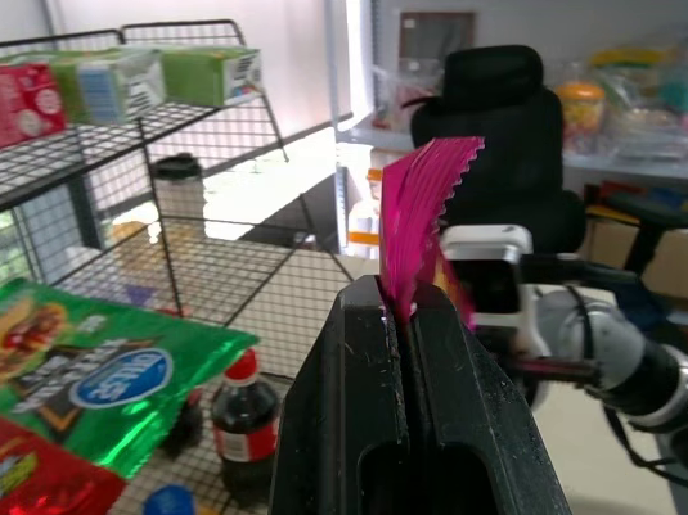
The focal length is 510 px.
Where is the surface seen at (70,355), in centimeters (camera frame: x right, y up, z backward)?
(-16.9, -6.0, -30.8)

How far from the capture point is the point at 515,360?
267mm

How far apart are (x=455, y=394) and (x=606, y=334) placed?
32.3cm

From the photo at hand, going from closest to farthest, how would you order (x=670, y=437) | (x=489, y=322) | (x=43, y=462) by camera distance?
(x=43, y=462) < (x=489, y=322) < (x=670, y=437)

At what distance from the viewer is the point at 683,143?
1.37 meters

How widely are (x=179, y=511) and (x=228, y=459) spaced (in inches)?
4.94

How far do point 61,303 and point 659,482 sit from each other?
528 millimetres

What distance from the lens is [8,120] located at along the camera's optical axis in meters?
0.28

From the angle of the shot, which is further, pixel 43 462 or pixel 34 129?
pixel 34 129

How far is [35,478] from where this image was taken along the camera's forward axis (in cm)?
19.9

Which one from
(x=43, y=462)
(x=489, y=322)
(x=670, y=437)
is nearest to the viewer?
(x=43, y=462)

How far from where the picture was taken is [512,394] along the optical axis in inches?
2.71

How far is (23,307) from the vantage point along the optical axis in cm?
34.4

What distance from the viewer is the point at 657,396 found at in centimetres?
35.9

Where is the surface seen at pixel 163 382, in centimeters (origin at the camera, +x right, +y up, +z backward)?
(-9.8, -6.8, -27.4)

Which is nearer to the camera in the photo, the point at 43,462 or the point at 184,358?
the point at 43,462

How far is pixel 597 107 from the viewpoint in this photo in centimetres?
142.1

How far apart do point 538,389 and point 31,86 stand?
338 millimetres

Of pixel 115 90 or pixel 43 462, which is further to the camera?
pixel 115 90

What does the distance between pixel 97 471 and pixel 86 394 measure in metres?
0.07

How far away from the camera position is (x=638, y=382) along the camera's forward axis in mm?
353

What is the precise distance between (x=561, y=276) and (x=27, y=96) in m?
0.32

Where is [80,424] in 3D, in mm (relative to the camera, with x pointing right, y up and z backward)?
(-130, -83, -247)
